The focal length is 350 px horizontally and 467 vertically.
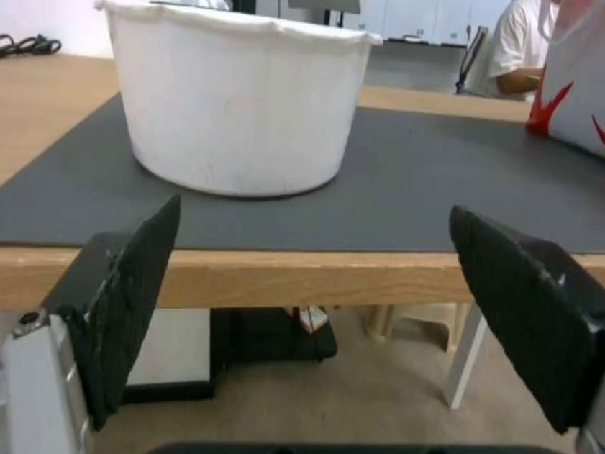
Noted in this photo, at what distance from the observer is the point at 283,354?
121.9 centimetres

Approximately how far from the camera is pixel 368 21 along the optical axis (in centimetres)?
278.2

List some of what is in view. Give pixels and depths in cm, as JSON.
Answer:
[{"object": "mat", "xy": [402, 179], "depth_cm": 36.0}, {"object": "bowl", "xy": [237, 96], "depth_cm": 23.0}]

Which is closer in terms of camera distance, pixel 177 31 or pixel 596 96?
pixel 177 31

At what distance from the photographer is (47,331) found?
71mm

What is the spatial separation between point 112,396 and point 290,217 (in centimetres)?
19.0

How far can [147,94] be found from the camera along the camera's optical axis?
234mm

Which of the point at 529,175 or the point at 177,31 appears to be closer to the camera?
the point at 177,31

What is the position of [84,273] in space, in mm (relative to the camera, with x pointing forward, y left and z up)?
(85, 55, -9)

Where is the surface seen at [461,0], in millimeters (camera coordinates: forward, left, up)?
(2908, -1321, 1416)

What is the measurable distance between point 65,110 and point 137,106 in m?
0.234

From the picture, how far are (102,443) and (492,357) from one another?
4.512 ft

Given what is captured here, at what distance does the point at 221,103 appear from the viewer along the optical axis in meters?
0.230

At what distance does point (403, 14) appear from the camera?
283.4 centimetres

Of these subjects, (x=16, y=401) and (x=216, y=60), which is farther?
(x=216, y=60)

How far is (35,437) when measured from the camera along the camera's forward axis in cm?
5.7

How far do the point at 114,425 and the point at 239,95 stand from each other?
1.015 meters

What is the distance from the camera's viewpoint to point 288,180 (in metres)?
0.278
